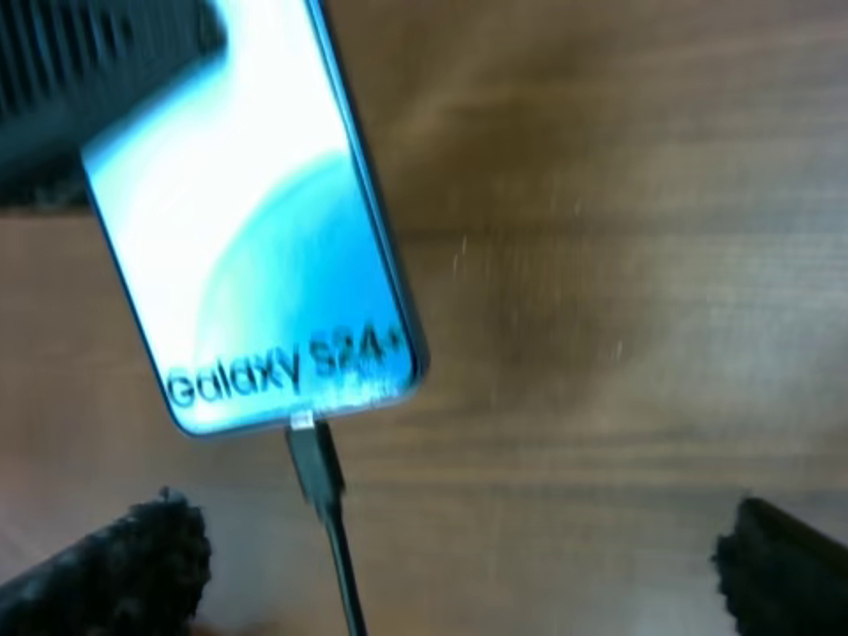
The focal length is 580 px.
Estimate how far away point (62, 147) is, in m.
0.131
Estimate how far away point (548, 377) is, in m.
0.273
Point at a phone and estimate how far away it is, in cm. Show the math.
Location: (239, 202)
Opposite edges: (197, 69), (301, 413)
Span in pixels = √((301 − 197)² + (413 − 69)²) = 359 px
Actual span ≈ 8.4 cm
Distance = focal length × actual span / span in pixels = 580 × 8.4 / 359 = 13.6 cm
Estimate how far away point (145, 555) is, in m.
0.075
